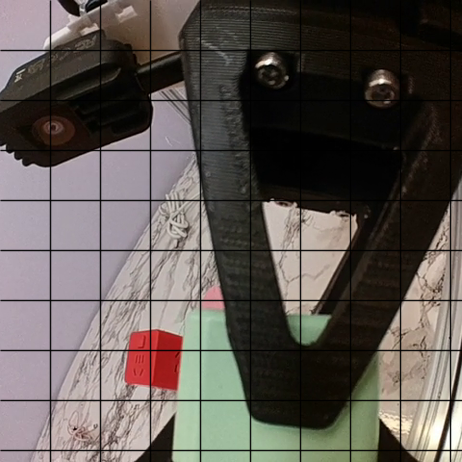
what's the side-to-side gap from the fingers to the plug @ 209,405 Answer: 1.2 centimeters to the left.
